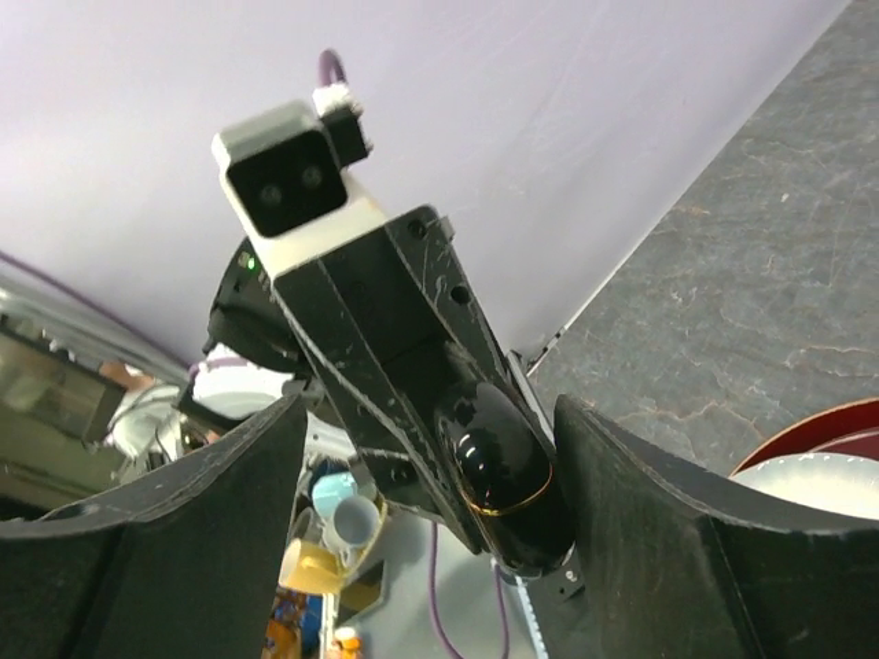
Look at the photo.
**Should the TCP slide left or right to align with the white plate located at (x=826, y=481)?
A) right B) left**
A

**How far in front of the tool tip does the white plate located at (x=826, y=481) sit along the gripper's axis, ignoring sideways offset?
A) 0.076m B) 0.333m C) 0.036m D) 0.159m**
A

